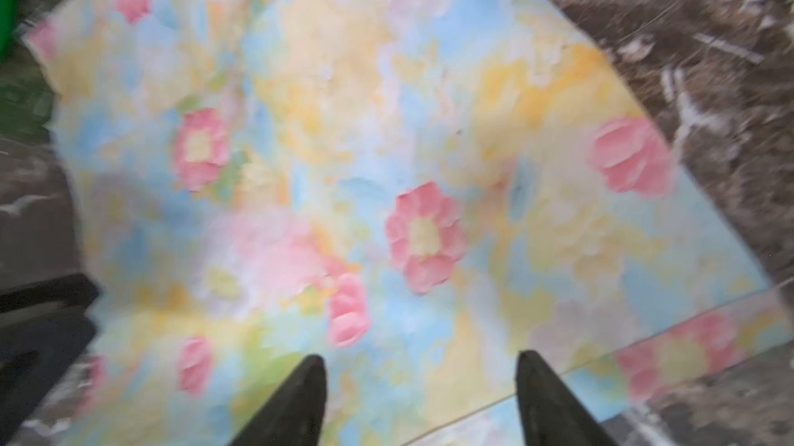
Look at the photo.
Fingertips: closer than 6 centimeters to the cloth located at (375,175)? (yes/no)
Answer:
No.
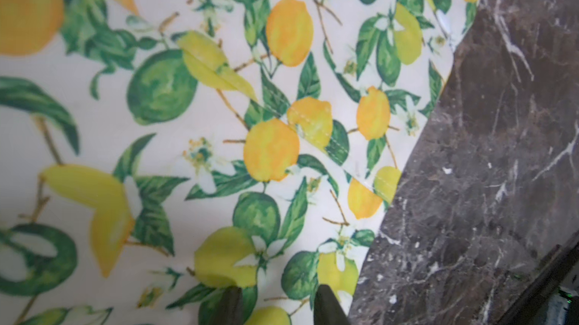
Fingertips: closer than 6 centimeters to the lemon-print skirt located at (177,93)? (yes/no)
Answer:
No.
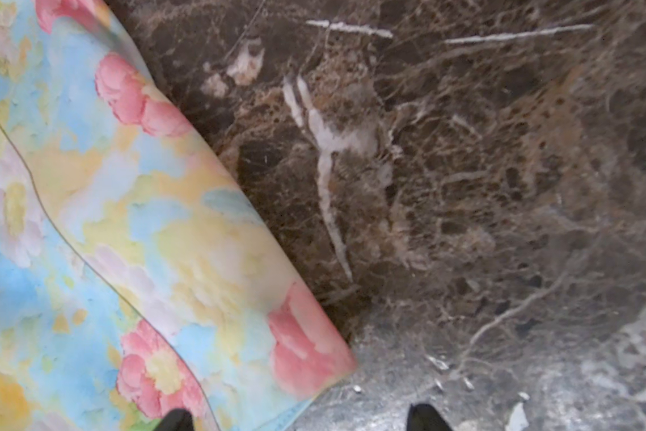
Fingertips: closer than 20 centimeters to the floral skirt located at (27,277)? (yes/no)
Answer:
Yes.
